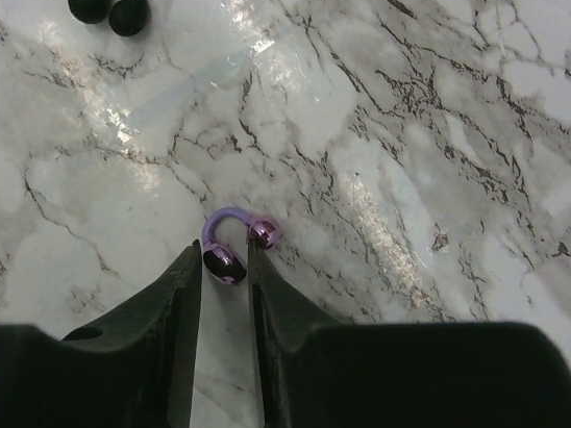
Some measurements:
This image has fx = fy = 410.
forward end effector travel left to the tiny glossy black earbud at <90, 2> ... 6.4 centimetres
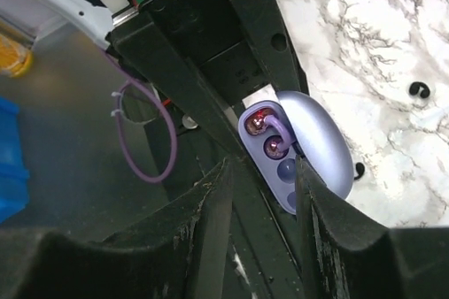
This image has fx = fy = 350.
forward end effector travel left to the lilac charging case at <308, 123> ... 2.0 centimetres
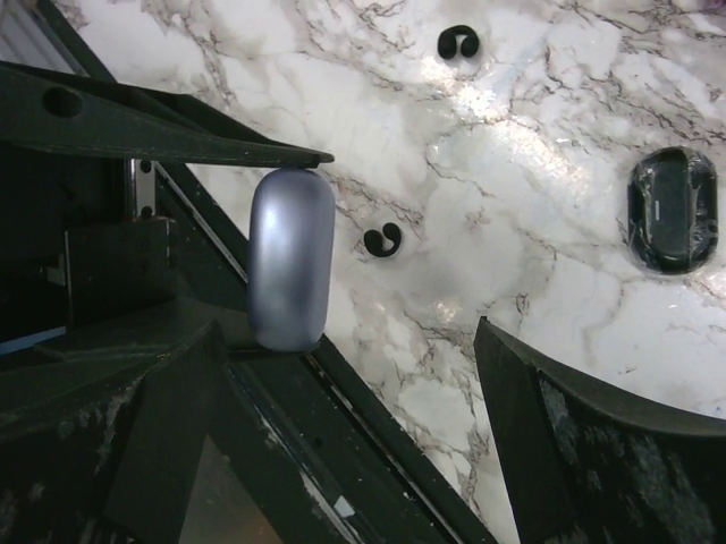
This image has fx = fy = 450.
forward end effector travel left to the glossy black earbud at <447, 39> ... 22.0 centimetres
